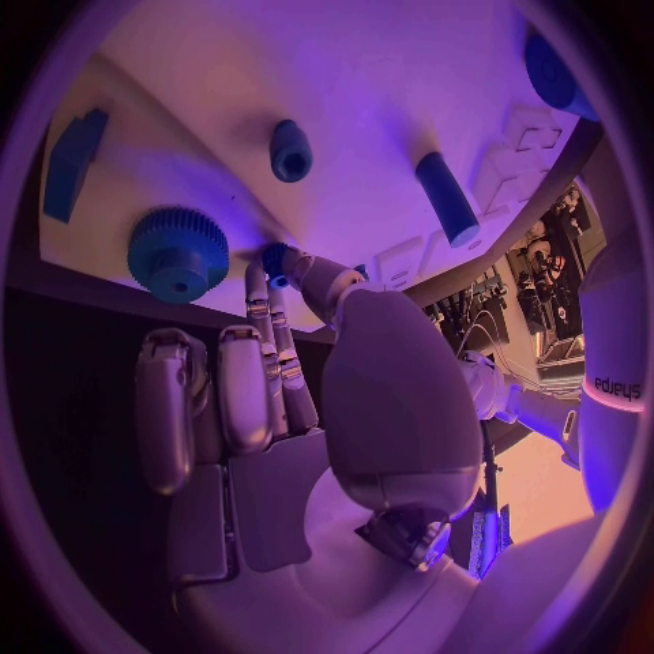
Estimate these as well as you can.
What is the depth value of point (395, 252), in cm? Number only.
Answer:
16.8
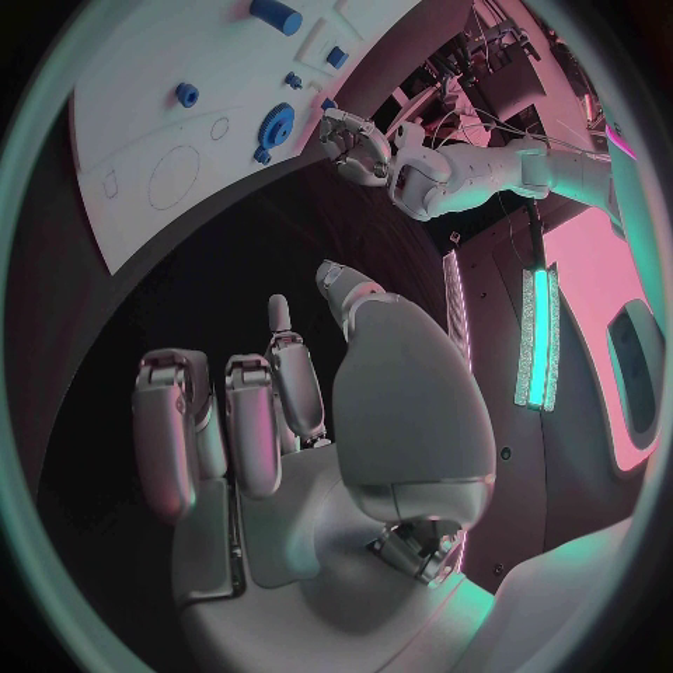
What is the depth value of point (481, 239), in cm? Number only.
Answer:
216.0
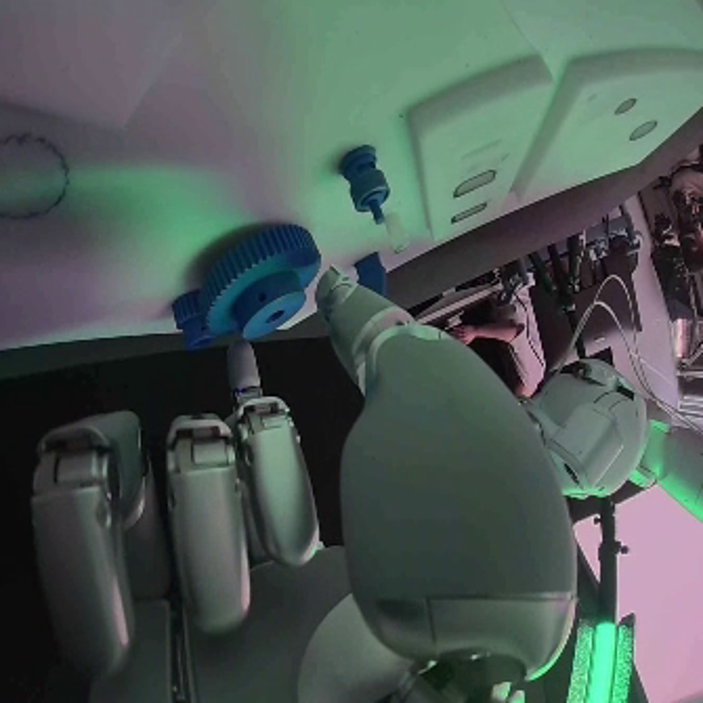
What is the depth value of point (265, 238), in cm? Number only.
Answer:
10.9
